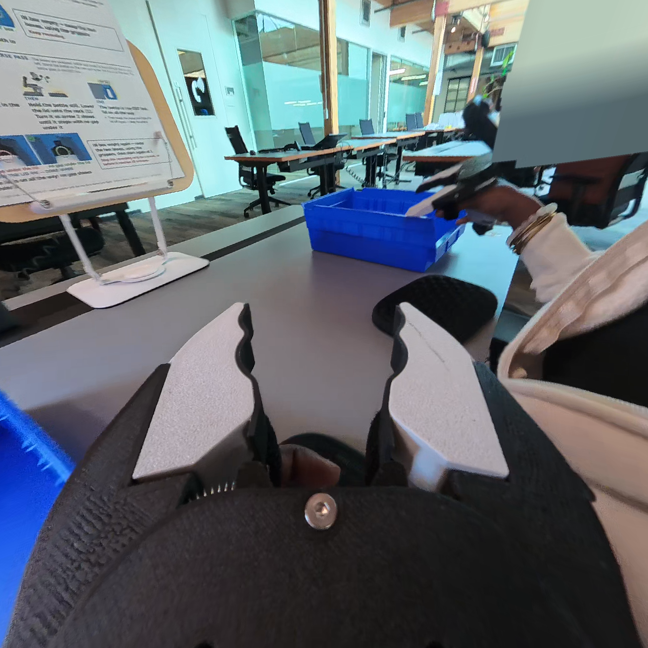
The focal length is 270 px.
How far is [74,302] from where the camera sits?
0.48 metres

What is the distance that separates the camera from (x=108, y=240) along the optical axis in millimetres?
3136

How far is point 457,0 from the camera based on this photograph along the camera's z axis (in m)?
4.91

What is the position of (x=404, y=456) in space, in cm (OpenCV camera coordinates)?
(2.1, 3.4, 7.0)

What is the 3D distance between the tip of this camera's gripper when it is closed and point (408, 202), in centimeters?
60.4

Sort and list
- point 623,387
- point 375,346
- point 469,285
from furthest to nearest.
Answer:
point 469,285 > point 375,346 > point 623,387

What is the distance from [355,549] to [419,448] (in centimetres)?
2.7

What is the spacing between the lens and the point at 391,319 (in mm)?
361

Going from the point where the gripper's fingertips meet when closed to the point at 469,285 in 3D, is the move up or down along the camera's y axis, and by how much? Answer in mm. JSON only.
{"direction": "up", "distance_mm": 50}

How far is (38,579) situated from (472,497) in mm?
78

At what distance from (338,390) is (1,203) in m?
0.51

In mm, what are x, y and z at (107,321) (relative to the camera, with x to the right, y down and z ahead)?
(-340, -4, 428)

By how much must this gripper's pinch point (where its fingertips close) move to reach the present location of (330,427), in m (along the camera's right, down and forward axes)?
(0.007, 0.106, 0.110)

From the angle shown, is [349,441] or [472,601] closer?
[472,601]

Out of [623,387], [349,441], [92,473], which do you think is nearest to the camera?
[92,473]

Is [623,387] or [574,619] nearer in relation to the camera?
[574,619]

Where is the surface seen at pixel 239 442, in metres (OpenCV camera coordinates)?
(-0.021, 0.029, 0.067)

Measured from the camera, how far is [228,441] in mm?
65

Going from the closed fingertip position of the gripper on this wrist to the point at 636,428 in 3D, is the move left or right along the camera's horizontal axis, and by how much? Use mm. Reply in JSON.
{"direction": "right", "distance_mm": 138}

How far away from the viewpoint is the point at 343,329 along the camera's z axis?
0.38 metres

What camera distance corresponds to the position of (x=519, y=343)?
0.19 meters

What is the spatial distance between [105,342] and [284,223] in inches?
23.32

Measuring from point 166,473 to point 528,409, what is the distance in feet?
0.57

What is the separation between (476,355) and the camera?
0.32 metres

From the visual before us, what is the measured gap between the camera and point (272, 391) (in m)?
0.29

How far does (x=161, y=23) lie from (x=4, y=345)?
5.55 meters

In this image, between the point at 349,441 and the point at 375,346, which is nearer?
the point at 349,441
